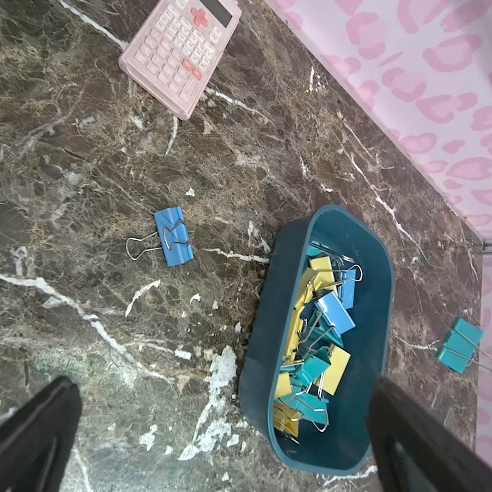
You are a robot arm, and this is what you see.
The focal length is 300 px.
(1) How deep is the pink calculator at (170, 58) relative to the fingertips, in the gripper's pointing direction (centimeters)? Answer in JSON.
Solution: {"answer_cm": 27.8}
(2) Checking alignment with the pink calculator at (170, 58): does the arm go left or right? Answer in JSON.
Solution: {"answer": "left"}
